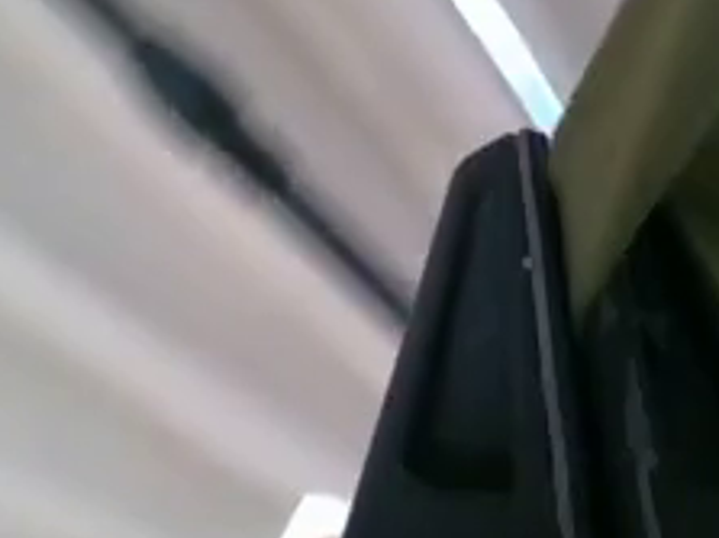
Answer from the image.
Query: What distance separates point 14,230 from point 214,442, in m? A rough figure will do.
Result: 0.31
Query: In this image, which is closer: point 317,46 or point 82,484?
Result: point 317,46
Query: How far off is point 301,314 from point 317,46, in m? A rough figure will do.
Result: 0.25
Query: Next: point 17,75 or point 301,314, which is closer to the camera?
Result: point 17,75
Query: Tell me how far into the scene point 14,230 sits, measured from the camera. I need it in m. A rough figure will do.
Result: 0.75
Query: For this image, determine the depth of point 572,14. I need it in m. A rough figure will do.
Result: 0.72
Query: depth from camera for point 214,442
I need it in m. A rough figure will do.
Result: 0.97
